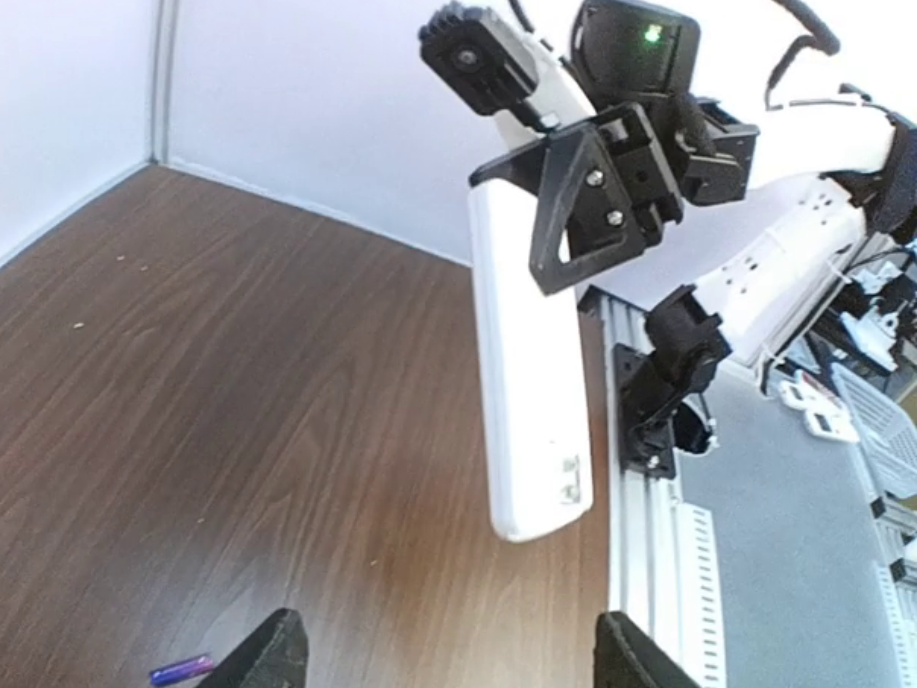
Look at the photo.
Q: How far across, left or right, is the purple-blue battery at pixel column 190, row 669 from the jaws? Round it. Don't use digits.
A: Left sixteen centimetres.
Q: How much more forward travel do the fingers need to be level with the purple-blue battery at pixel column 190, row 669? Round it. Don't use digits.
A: Nine centimetres.
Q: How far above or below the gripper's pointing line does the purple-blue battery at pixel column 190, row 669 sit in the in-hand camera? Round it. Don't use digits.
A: Down eighteen centimetres.
